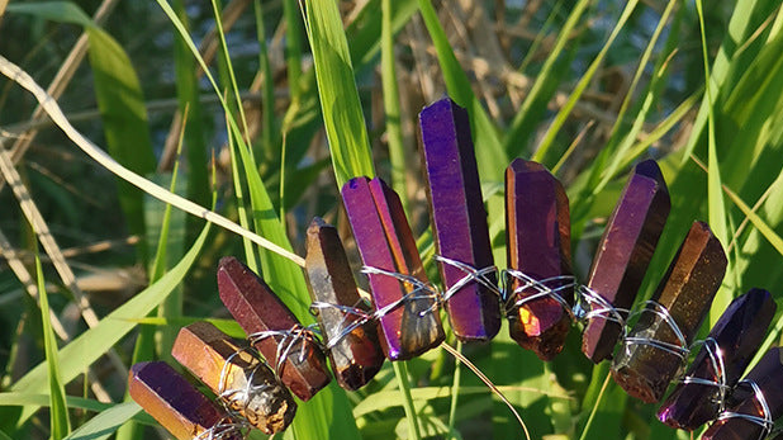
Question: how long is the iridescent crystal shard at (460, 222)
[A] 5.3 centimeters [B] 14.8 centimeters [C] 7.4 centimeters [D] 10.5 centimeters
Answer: A

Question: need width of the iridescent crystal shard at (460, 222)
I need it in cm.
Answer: 1.2 centimeters

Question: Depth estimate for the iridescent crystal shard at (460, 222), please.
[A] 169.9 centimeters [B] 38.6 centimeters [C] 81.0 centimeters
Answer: B

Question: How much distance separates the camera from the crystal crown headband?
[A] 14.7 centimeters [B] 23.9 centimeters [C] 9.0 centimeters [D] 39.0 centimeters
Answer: D

